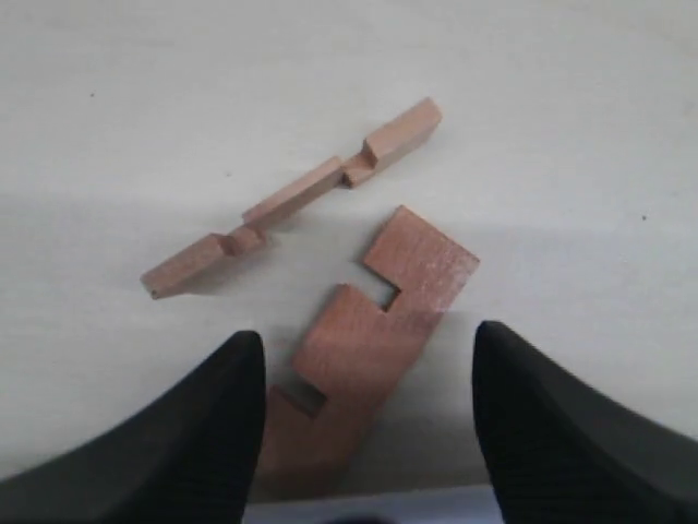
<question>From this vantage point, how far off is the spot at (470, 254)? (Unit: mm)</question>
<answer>139 millimeters</answer>
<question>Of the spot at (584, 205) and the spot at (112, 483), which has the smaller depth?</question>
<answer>the spot at (112, 483)</answer>
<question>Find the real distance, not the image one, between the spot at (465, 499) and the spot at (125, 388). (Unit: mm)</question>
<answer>90 millimeters</answer>
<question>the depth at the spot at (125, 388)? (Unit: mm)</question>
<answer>138 millimeters</answer>
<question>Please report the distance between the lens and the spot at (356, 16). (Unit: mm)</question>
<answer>149 millimeters</answer>
